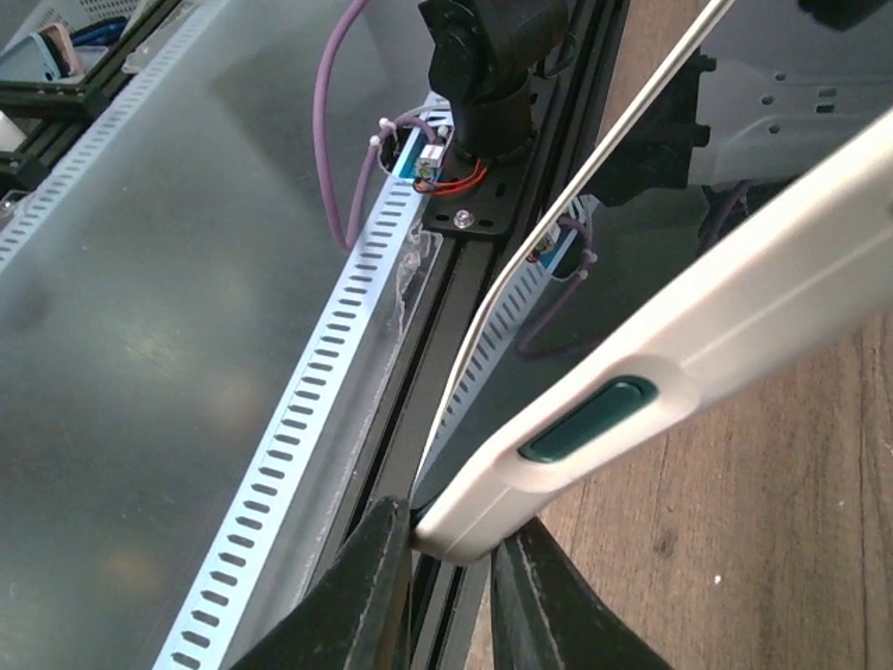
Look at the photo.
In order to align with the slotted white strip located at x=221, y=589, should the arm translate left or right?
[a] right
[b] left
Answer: [b] left
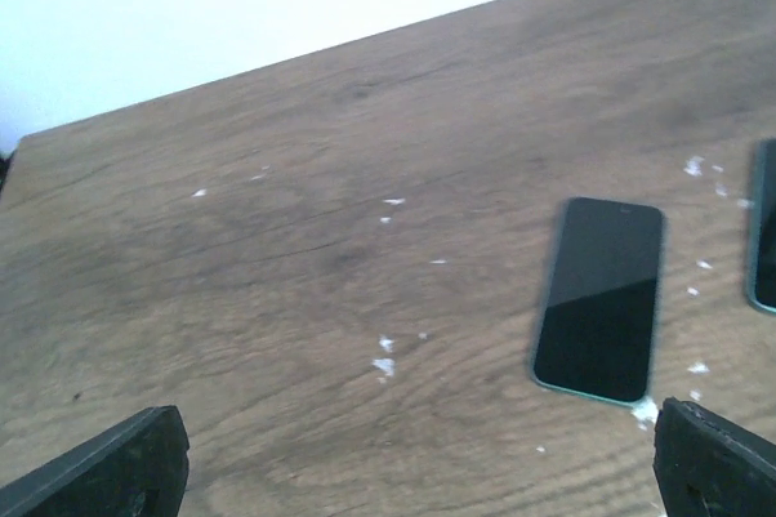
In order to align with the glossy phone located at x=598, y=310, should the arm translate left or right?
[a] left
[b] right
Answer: [b] right
